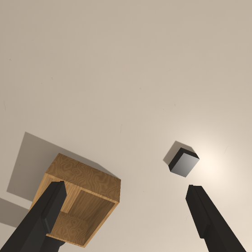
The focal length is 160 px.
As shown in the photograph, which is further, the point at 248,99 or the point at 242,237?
the point at 242,237

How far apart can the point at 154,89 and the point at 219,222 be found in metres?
0.184

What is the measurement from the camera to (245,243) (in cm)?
37.7

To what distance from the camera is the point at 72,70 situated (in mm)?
219

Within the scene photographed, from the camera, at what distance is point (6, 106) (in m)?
0.242

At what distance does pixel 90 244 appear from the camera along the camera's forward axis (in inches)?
15.35

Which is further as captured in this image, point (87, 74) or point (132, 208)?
point (132, 208)

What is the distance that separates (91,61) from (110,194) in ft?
0.672

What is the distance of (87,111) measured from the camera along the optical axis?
24.4 centimetres

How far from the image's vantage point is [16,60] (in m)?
0.215

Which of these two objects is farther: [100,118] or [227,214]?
[227,214]

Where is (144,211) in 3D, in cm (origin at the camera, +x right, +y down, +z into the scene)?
(3.9, 18.1, 33.6)

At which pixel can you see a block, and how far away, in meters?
(183, 162), 0.261 meters

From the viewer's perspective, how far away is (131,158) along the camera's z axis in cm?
28.0

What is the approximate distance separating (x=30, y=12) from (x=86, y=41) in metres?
0.071

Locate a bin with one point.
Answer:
(79, 203)

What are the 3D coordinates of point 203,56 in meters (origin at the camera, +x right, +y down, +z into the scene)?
(0.103, -0.091, 0.209)

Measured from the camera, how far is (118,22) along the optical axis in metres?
0.194

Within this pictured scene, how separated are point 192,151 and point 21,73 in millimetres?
290
